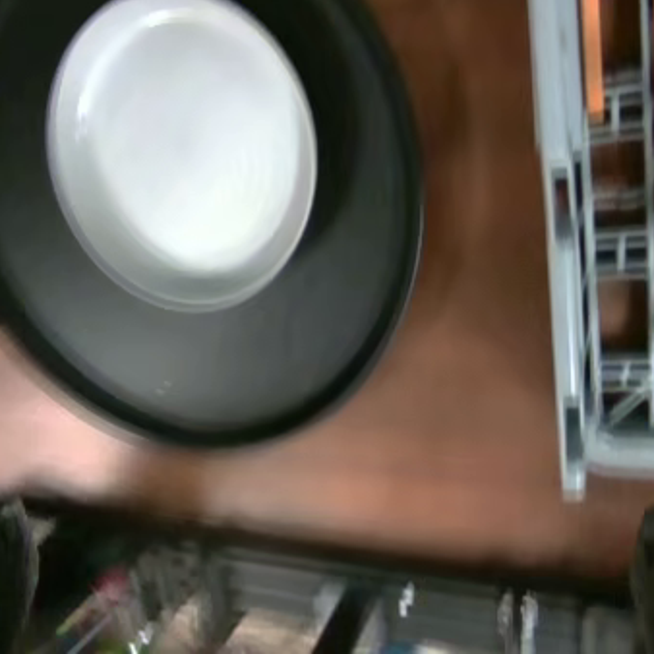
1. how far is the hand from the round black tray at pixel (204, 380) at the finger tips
about 36.6 cm
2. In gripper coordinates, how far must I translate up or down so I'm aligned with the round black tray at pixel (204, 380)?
down: 16.5 cm
